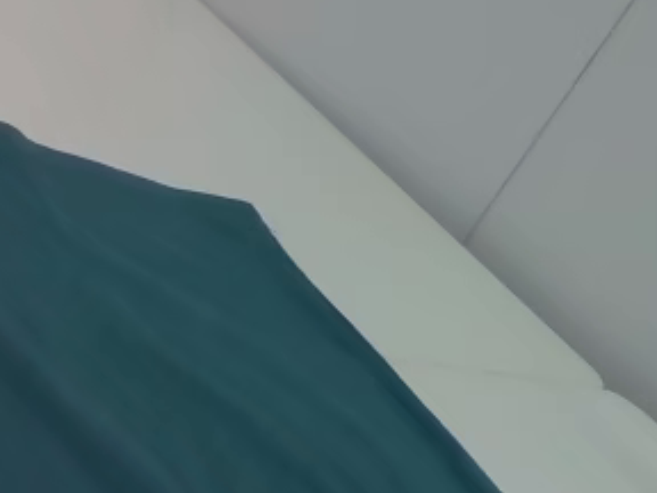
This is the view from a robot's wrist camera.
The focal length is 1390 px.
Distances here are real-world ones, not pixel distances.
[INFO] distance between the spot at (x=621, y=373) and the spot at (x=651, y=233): 4.1 inches
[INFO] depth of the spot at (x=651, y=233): 39.0 inches
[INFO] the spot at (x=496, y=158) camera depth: 42.2 inches
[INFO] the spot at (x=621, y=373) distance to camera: 38.9 inches
